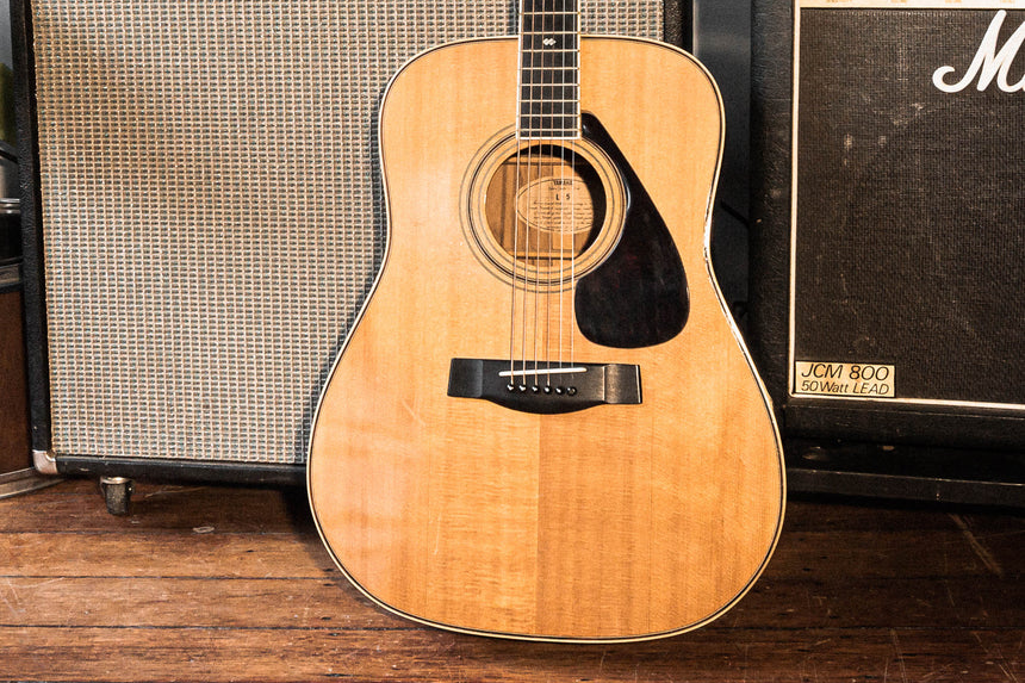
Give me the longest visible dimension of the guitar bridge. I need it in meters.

approx. 0.17 metres

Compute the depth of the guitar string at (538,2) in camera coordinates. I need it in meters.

approx. 1.61 metres

